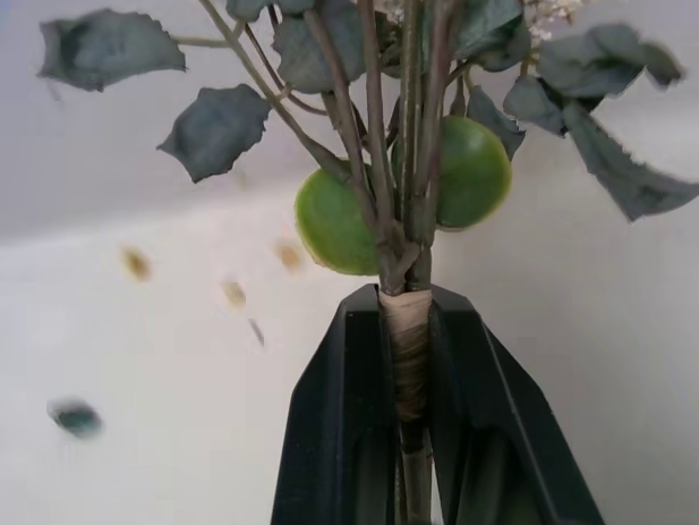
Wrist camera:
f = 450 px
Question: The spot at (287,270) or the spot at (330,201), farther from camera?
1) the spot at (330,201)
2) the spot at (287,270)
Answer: 2)

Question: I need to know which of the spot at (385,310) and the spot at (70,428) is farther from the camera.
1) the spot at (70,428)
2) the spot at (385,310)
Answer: 1)

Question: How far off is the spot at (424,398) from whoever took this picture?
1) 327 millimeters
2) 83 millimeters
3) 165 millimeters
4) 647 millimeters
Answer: 2)

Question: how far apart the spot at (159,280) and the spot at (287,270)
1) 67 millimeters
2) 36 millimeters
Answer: 1)

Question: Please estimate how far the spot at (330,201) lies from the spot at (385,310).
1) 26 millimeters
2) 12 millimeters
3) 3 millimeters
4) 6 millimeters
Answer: 1)

